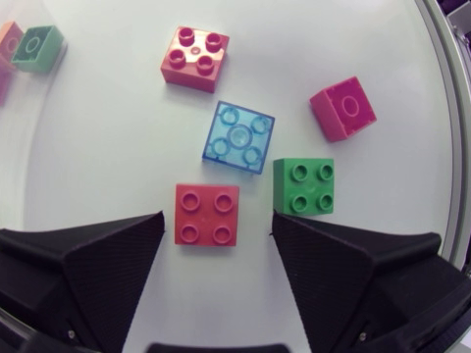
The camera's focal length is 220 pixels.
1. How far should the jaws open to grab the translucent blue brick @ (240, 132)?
3.1 cm
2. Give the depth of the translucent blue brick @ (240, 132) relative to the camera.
11.2 cm
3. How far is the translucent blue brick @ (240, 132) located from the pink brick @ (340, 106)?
6.4 cm
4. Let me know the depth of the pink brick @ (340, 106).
11.5 cm
